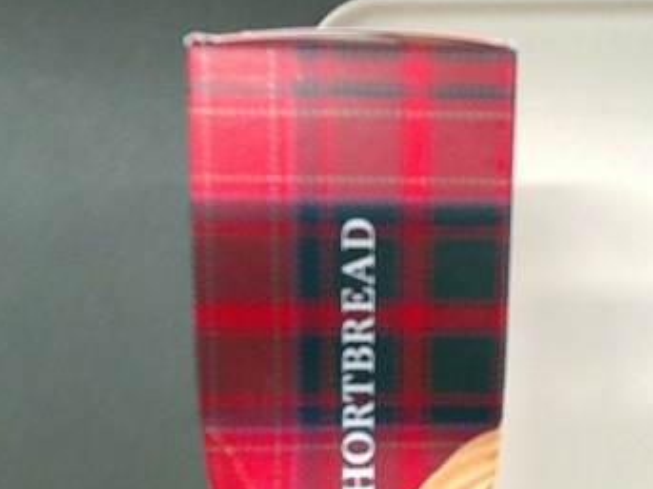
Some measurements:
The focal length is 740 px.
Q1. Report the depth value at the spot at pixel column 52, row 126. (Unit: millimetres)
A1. That's 313 mm.

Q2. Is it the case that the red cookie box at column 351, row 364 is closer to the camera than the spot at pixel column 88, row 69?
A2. Yes

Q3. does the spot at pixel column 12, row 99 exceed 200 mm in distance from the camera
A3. Yes

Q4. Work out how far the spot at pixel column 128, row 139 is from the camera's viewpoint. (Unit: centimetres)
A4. Around 31 cm.

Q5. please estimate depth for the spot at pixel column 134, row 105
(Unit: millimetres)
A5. Depth: 312 mm.

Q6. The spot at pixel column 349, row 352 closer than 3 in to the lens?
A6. No

